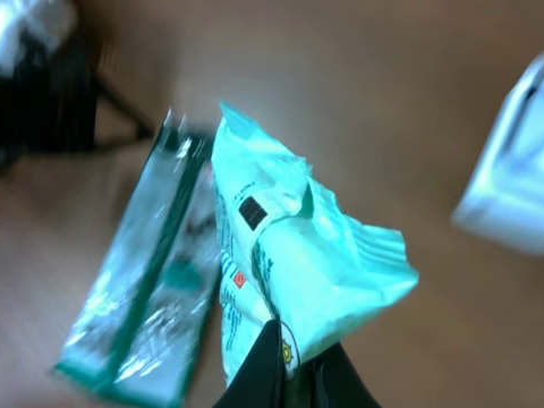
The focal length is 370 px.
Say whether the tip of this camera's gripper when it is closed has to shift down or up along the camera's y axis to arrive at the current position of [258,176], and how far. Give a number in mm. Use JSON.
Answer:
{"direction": "up", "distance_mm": 43}

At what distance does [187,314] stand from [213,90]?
0.260 meters

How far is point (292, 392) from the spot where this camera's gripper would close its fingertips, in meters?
0.021

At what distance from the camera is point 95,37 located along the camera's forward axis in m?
0.526

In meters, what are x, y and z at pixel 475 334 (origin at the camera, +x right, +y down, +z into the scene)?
(0.178, 0.115, 0.307)

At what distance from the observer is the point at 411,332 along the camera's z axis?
1.055 feet

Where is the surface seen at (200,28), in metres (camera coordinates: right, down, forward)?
(-0.093, -0.228, 0.484)

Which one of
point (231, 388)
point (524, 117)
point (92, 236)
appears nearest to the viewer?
point (231, 388)

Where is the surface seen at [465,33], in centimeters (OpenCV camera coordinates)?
(21.4, -18.9, 38.8)

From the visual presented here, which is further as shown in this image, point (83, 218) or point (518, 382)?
point (83, 218)

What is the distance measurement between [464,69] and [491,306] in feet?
0.802

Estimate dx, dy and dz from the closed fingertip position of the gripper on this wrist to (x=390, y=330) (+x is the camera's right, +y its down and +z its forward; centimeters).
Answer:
(10.1, 8.0, 23.2)

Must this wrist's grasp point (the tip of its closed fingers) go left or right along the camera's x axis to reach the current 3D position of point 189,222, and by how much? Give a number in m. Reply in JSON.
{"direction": "left", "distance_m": 0.092}

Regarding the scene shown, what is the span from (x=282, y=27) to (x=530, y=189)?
1.093 feet

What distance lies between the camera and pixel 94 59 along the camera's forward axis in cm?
51.6

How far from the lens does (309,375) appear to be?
0.074m

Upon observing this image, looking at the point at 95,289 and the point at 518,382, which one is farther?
the point at 95,289

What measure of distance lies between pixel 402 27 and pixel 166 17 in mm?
312

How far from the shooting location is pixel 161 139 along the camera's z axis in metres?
0.436

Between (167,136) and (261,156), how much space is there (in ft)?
1.134

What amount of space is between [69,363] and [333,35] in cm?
45.6

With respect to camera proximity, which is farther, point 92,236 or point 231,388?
point 92,236

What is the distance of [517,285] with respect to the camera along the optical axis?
1.014ft

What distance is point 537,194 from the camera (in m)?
0.264

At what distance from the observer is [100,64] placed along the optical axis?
20.09 inches

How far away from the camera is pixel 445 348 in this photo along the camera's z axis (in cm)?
31.1

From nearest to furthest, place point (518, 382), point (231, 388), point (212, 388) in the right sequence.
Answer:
point (231, 388)
point (518, 382)
point (212, 388)
